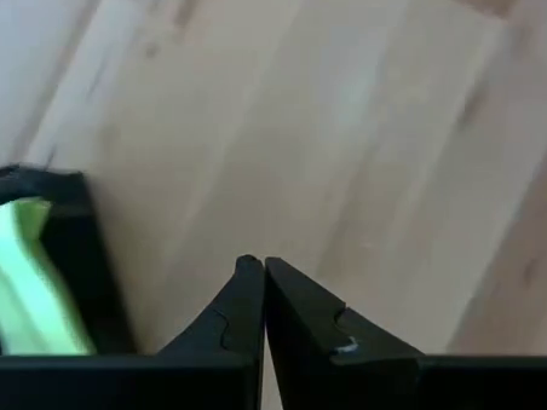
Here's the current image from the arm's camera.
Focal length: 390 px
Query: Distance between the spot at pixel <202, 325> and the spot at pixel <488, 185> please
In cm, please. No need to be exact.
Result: 17 cm
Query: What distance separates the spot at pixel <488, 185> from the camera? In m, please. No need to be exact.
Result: 0.19 m
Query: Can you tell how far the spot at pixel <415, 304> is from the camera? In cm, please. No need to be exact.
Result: 19 cm
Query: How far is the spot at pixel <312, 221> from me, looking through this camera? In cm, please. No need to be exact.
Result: 19 cm
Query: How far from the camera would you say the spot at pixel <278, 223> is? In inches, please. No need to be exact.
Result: 7 in
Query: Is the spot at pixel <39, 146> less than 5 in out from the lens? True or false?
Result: False
